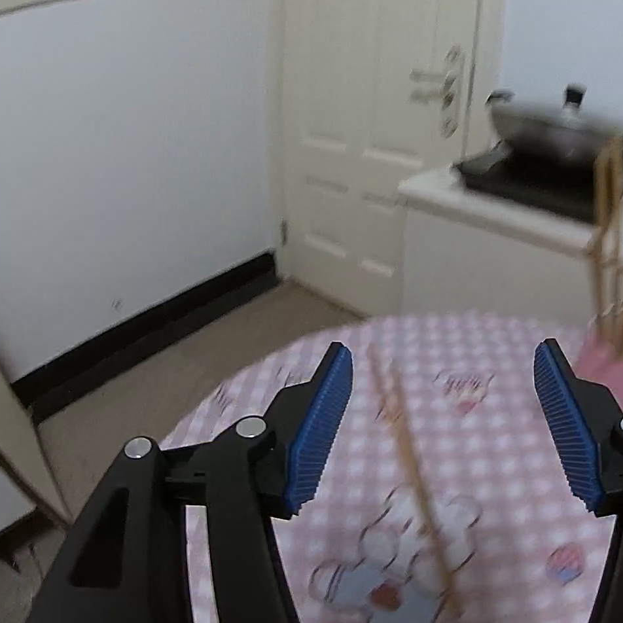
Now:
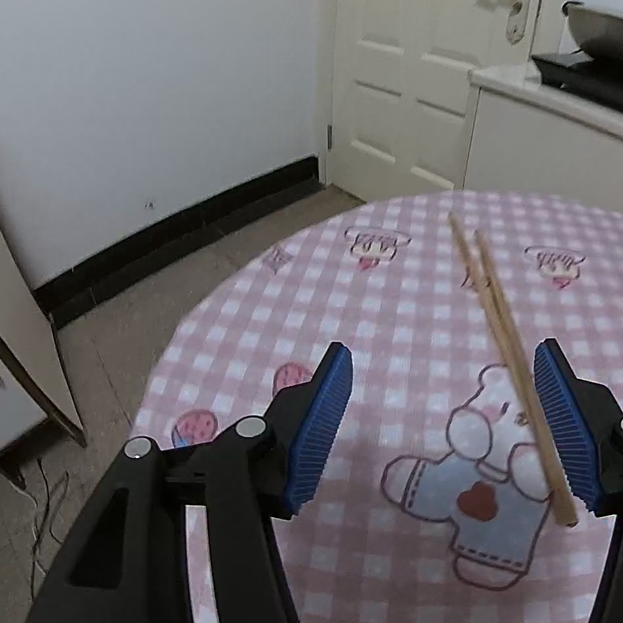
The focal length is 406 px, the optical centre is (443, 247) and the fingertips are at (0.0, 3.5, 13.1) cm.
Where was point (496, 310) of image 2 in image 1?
[404, 439]
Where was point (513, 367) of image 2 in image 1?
[417, 486]
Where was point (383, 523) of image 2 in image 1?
[313, 612]
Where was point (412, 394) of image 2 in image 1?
[333, 515]
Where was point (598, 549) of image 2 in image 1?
out of view
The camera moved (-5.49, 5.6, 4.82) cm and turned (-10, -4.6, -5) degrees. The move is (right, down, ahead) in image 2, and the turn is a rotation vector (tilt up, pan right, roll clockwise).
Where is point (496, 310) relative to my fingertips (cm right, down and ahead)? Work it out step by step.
Same point in image 1: (404, 439)
Lens distortion: too large to triangulate
Depth by eye: about 28.0 cm
Right of the camera = (x - centre x) * depth / focal length = (496 - 443) * 28.0 / 406 = 3.7 cm
Down from the camera = (y - centre y) * depth / focal length = (310 - 247) * 28.0 / 406 = 4.3 cm
Offset = (right, down, depth) - fingertips = (3.7, 4.3, 28.0) - (0.0, 3.5, 13.1) = (3.7, 0.8, 14.9) cm
Would closing now pinch that exact spot? no
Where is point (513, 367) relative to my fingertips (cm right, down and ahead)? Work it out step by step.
Same point in image 1: (417, 486)
Lens distortion: too large to triangulate
Depth by eye: about 24.1 cm
Right of the camera: about 4.3 cm
Down from the camera: about 7.5 cm
Offset = (right, down, depth) - fingertips = (4.3, 7.5, 24.1) - (0.0, 3.5, 13.1) = (4.3, 4.0, 11.0) cm
Would closing now pinch that exact spot? no
